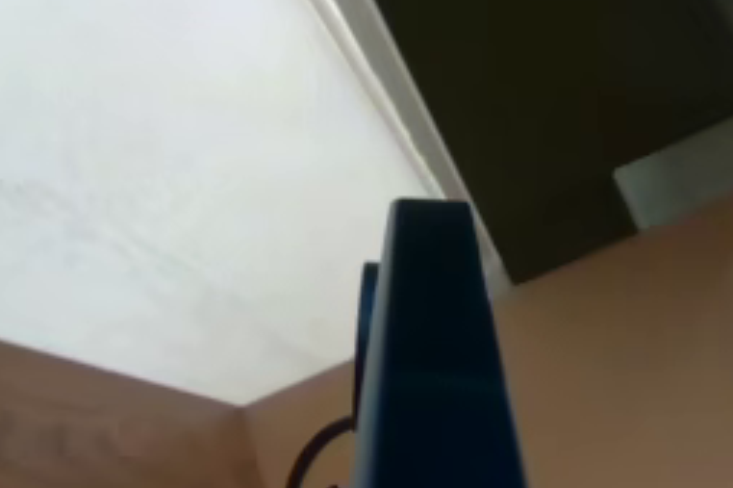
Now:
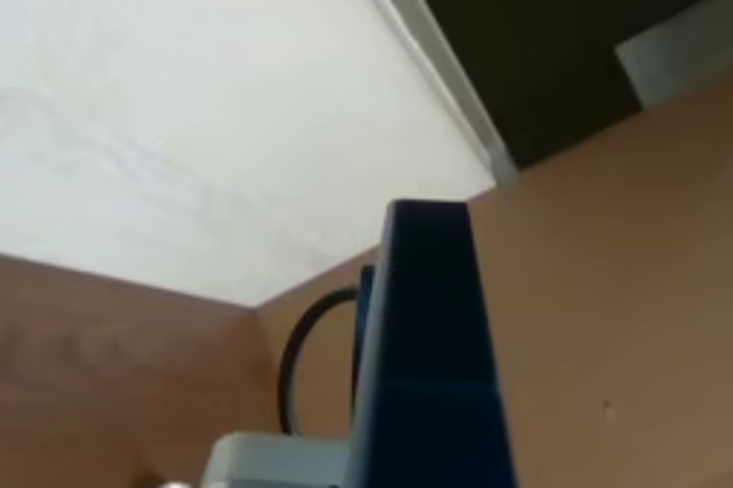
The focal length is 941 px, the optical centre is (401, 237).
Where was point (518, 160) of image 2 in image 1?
[513, 276]
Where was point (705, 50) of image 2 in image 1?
[700, 179]
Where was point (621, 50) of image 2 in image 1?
[620, 175]
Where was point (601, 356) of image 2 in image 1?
[588, 476]
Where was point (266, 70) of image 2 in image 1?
[278, 179]
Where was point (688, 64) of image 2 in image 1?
[683, 194]
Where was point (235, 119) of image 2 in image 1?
[243, 223]
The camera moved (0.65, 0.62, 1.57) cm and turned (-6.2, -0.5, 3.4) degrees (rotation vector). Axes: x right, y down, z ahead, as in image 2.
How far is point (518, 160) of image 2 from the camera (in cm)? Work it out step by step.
In image 1: (513, 276)
Lens distortion: small
Without the rotation = (513, 276) rotated by (6.2, 0.5, -3.4) degrees = (521, 167)
Parallax in y = 167 - 160 = 7 px, too small to triangulate
Depth by eye ≈ 117.2 cm
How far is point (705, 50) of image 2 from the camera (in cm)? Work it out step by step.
In image 1: (700, 179)
Lens distortion: small
Without the rotation = (700, 179) rotated by (6.2, 0.5, -3.4) degrees = (706, 57)
Parallax in y = 57 - 50 = 7 px, too small to triangulate
Depth by eye ≈ 111.0 cm
